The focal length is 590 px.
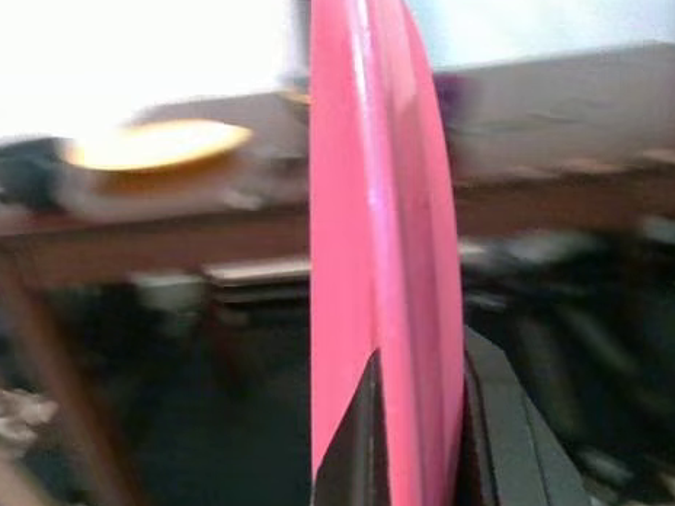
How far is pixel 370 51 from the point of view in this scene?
0.227ft

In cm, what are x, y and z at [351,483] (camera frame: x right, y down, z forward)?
(0.2, 2.7, 6.9)

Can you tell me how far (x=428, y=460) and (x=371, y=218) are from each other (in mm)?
28

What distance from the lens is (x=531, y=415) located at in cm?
7.9

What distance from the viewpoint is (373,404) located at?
0.08 meters

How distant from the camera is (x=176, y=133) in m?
0.85

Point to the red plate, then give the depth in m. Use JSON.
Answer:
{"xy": [380, 265], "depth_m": 0.064}

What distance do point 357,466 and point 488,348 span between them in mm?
31

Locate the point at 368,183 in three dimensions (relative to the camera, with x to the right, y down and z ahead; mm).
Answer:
(4, -8, 66)

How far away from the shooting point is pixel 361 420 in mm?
75

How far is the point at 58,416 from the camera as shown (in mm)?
719

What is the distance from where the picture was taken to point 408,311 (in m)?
0.06

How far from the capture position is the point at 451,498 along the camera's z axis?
73 millimetres
